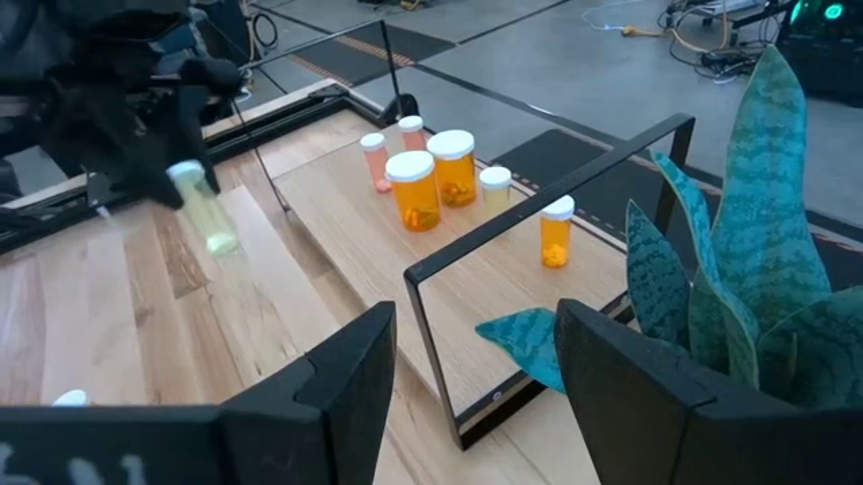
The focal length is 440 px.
1. How far do the fingertips need to slide left or right to match up with the white cap at pixel (x=411, y=163)?
3.4 centimeters to the left.
2. Lateral offset, tool tip to the pink bottle at pixel (x=372, y=142)?
7.8 centimeters to the left.
3. how far till the fingertips are even with the pink bottle at pixel (x=372, y=142)
Approx. 36.4 centimeters.
4. How far ahead of the fingertips, along the approach axis, is the white cap at pixel (x=411, y=163)?
Approx. 29.9 centimeters.
